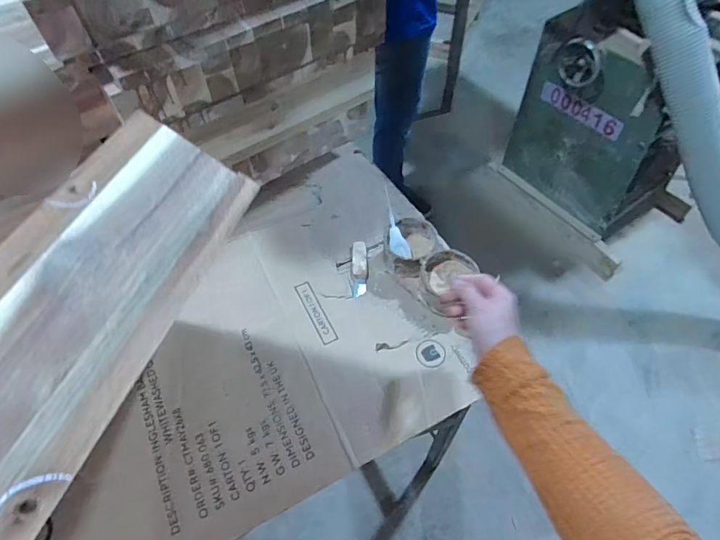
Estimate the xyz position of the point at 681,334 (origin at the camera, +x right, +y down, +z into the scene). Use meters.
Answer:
(1.035, 0.209, 1.428)

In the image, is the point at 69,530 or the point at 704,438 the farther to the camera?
the point at 704,438

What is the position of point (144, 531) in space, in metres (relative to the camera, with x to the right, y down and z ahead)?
(-0.241, 0.292, 0.495)

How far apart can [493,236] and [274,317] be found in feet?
3.802

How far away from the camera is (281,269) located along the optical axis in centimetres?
69.2

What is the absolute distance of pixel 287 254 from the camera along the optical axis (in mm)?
713

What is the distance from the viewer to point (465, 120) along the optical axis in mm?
2148

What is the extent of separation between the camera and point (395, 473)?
1.305 metres

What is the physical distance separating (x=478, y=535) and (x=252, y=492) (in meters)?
0.905

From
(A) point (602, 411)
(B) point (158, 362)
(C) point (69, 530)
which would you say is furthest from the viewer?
(A) point (602, 411)

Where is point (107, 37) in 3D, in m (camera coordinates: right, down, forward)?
(-0.285, -0.263, 0.502)

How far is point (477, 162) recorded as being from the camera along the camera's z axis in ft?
6.452

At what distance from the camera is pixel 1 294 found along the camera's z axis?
23.5 cm

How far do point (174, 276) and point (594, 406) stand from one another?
58.55 inches

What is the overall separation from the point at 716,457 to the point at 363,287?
1306mm

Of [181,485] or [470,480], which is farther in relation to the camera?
[470,480]

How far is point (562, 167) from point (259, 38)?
1312 millimetres

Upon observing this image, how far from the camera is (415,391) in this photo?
1.916ft

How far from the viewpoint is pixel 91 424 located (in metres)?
0.237

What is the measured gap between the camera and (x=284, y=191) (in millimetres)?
796

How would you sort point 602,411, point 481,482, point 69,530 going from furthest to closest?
point 602,411 > point 481,482 > point 69,530

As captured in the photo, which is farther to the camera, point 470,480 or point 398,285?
point 470,480

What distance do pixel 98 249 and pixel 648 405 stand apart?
5.238ft
